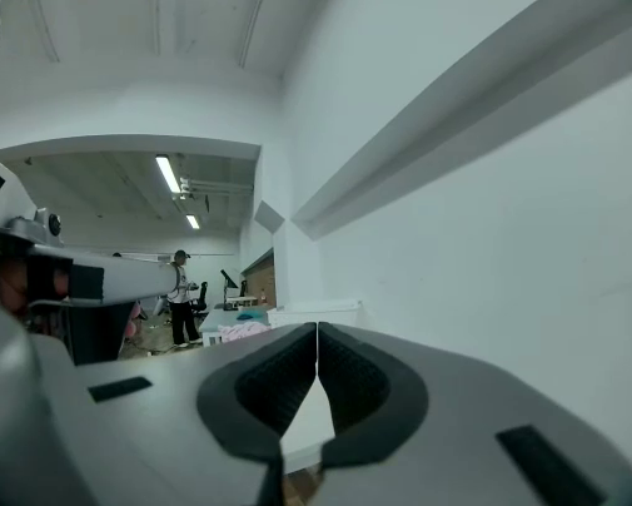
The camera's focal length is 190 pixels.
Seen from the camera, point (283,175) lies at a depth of 1.24 m.
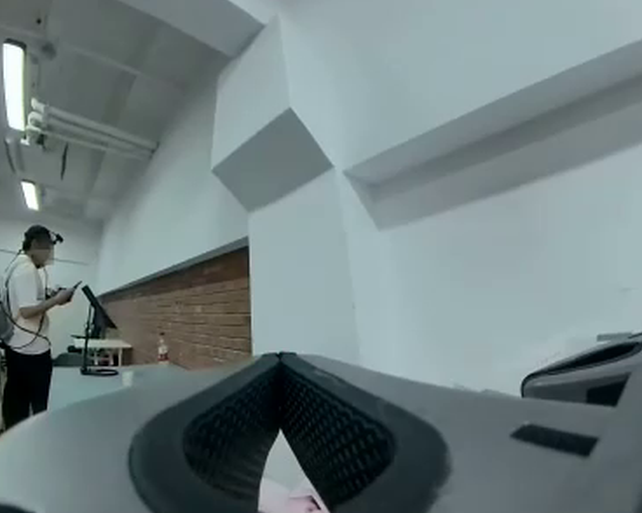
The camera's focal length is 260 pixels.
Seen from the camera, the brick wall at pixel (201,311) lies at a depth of 1.42 m.
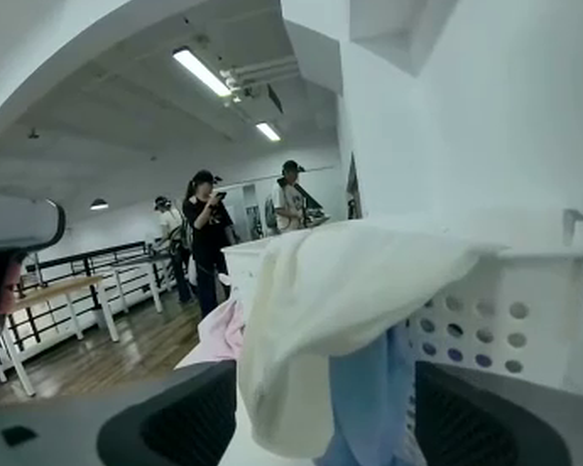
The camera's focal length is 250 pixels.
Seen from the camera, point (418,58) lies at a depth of 0.54 m.
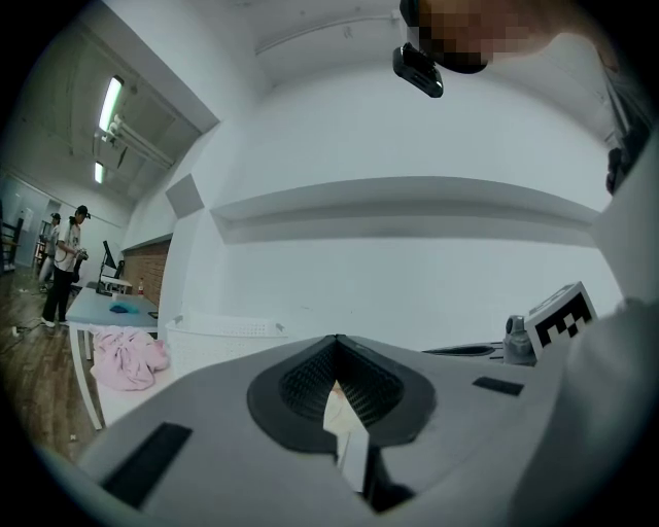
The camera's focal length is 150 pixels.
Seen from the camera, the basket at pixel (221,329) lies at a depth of 0.50 m.
